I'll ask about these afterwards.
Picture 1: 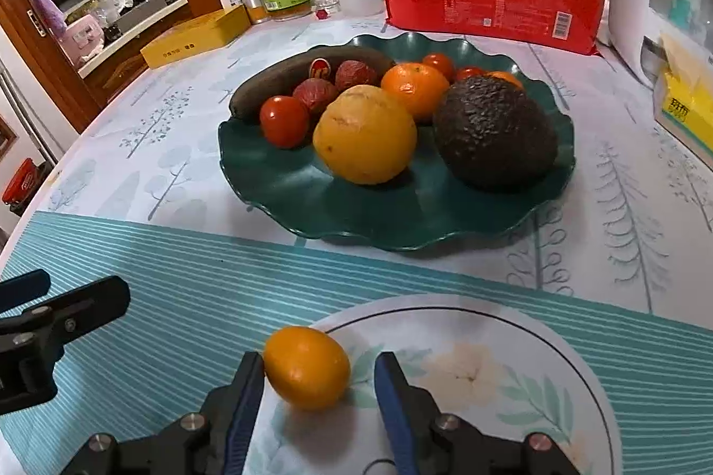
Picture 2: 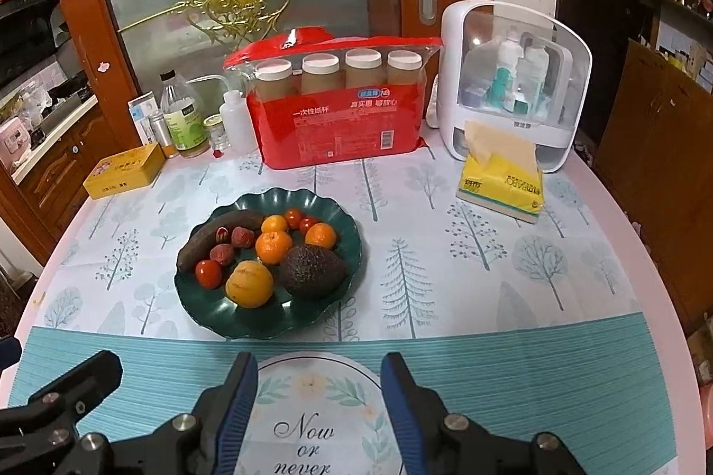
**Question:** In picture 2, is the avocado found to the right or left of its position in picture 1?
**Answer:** Left.

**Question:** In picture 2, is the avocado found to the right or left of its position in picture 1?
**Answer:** Left.

